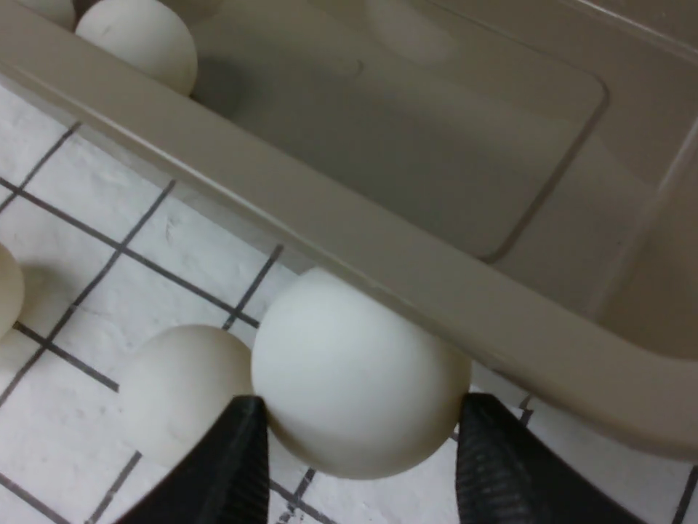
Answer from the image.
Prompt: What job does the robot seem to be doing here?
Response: Gathering white balls into a bin

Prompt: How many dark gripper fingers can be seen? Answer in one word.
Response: Two

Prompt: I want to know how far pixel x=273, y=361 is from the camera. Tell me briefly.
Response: Roughly 4.4 inches.

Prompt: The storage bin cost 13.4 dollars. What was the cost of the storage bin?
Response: 13.4 dollars

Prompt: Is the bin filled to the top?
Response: No, most of the part in view is empty.

